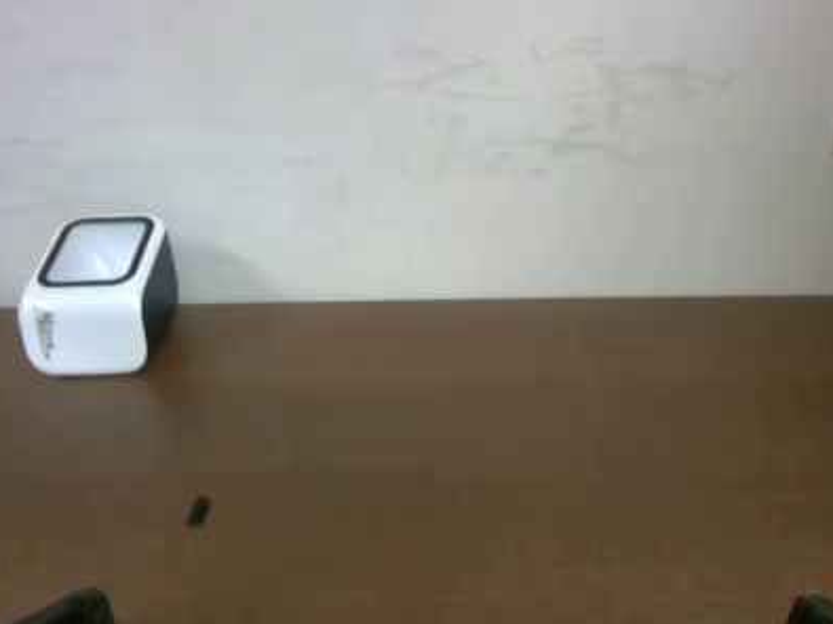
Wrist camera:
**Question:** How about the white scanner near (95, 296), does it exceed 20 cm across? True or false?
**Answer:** False.

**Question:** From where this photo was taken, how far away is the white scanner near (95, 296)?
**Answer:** 49.3 cm.

